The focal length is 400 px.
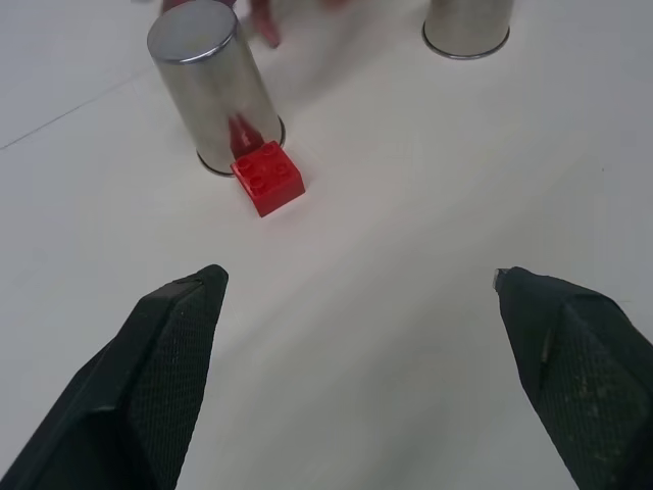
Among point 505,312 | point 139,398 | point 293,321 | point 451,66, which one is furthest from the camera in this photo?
point 451,66

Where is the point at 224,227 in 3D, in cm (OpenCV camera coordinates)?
(-6.2, -1.2, 24.6)

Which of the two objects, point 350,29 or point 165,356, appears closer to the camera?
point 165,356

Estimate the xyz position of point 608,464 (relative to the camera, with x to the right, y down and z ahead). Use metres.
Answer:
(0.044, 0.034, 0.062)

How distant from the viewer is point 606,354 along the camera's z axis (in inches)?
2.44

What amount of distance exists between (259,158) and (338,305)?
0.326 ft

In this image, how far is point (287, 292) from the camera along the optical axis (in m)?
0.223

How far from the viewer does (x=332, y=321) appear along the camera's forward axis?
0.689 feet

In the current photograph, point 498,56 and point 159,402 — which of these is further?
point 498,56

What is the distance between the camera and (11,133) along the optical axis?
309mm

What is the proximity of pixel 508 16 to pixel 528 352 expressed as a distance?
0.870ft

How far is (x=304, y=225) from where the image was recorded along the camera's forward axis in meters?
0.240

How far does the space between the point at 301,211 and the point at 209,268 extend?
147 mm

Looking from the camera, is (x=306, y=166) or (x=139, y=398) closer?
(x=139, y=398)

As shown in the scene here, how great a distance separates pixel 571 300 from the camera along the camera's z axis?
7.2cm

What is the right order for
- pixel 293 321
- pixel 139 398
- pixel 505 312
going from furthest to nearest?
pixel 293 321
pixel 505 312
pixel 139 398

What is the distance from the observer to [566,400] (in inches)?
2.80

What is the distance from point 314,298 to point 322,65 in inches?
6.88

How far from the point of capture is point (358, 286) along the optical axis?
21.8cm

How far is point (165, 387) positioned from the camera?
66mm

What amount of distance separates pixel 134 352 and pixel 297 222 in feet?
0.597

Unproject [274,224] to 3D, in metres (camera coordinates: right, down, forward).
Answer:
(-0.031, -0.014, 0.243)

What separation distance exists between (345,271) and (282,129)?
112mm
